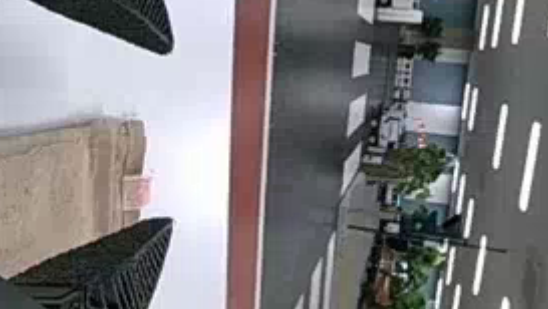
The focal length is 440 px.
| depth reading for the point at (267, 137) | 3.21 meters |
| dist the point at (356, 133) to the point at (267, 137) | 4.49 meters |
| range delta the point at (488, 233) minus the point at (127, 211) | 7.66 meters |
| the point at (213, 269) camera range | 0.54 meters |
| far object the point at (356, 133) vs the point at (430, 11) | the point at (430, 11) |
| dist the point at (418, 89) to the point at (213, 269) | 15.39 meters |
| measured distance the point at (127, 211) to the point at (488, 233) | 8.90 meters |
